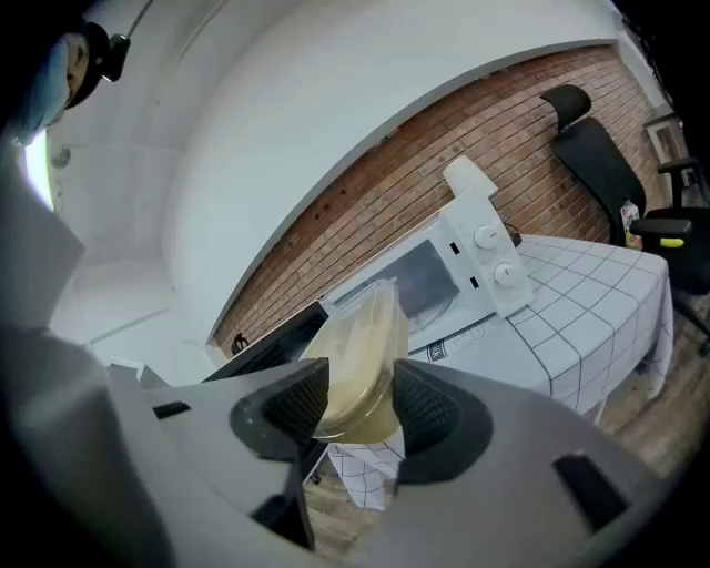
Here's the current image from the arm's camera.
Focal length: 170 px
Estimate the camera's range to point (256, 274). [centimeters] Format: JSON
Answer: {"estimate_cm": 115.4}
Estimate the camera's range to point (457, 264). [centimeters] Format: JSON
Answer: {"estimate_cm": 29.9}
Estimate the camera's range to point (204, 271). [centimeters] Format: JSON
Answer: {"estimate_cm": 114.4}
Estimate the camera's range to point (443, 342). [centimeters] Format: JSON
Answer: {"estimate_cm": 36.0}
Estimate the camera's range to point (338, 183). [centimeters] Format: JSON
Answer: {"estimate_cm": 77.6}
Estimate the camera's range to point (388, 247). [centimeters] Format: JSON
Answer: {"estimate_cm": 33.5}
